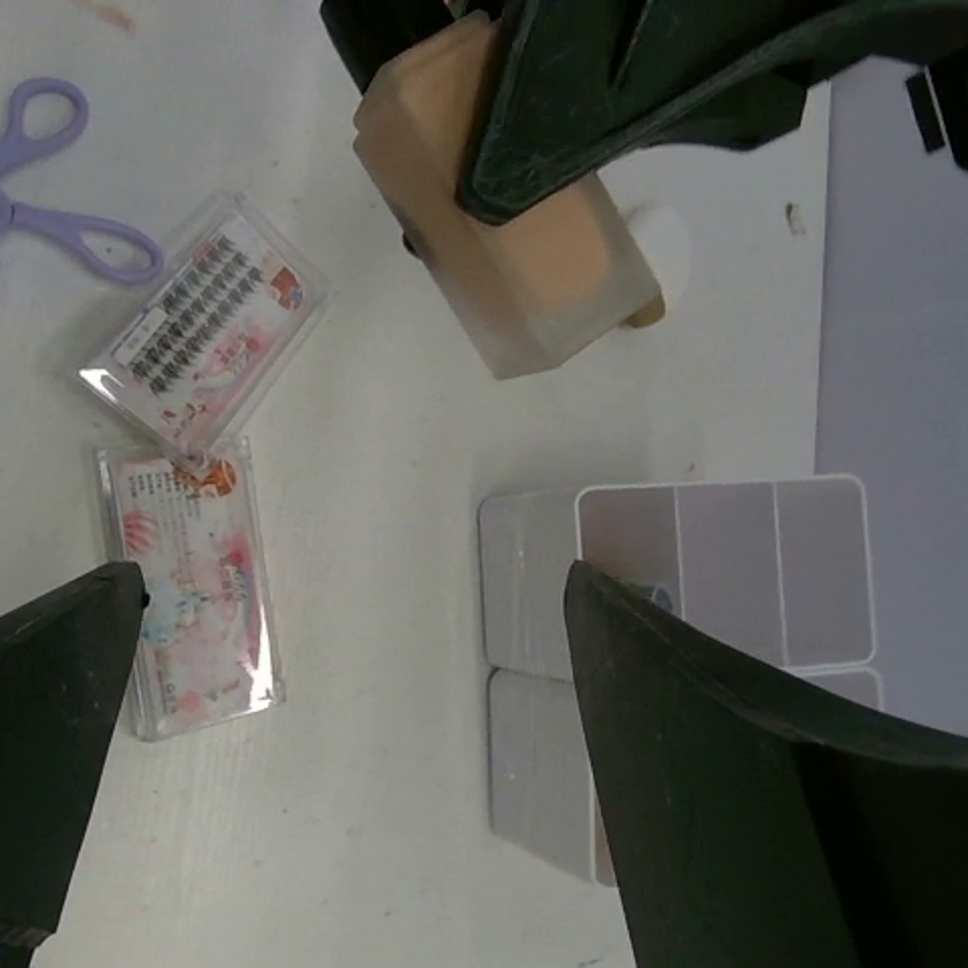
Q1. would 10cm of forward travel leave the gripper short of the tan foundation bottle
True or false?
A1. False

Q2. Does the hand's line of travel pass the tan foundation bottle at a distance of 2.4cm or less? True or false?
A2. False

